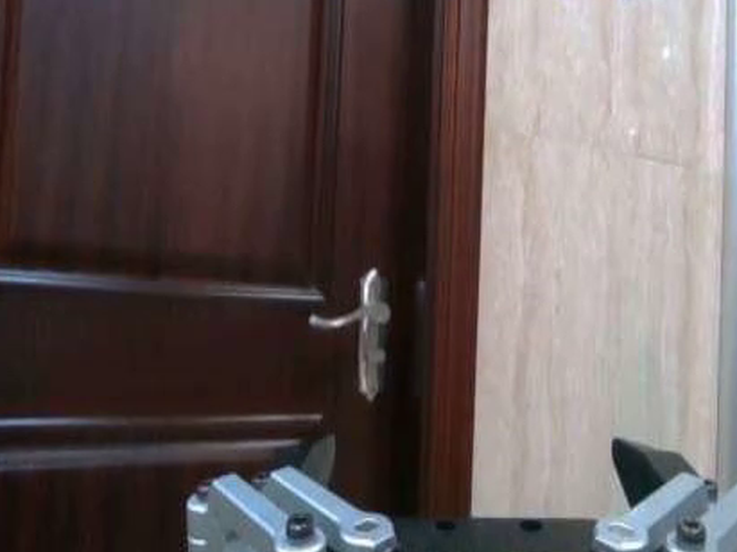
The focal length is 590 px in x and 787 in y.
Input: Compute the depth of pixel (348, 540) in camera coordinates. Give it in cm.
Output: 14.1 cm.
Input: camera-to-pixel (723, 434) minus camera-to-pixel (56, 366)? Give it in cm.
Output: 15.2 cm.
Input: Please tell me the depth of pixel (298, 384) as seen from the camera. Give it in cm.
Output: 85.5 cm.
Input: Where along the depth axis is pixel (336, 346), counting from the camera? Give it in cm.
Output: 87.0 cm.
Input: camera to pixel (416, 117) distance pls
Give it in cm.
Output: 87.6 cm.
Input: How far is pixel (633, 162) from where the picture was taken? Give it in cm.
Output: 90.4 cm.
